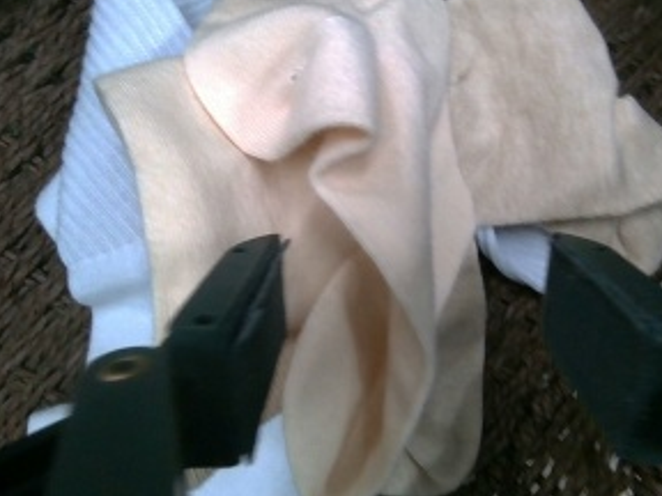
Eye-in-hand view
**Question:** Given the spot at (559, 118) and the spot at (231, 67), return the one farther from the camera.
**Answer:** The spot at (559, 118)

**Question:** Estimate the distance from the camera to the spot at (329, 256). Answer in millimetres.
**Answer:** Approx. 121 mm

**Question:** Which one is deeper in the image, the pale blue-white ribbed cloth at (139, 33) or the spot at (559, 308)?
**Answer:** The pale blue-white ribbed cloth at (139, 33)

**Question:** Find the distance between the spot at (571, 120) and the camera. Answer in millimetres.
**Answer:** Approx. 156 mm

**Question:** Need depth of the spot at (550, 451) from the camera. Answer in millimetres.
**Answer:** Approx. 161 mm

